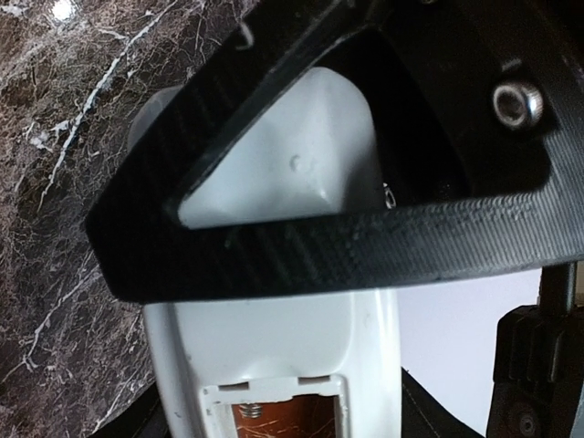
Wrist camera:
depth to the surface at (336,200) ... 0.044 metres.
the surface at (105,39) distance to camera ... 0.239 metres.
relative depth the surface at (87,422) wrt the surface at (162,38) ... 0.083 metres.
